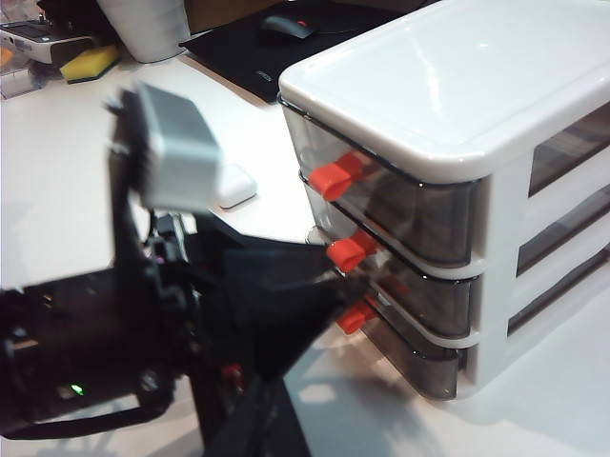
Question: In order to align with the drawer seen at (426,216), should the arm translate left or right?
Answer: Right

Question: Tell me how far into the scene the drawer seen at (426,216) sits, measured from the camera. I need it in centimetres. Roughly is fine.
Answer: 17 centimeters

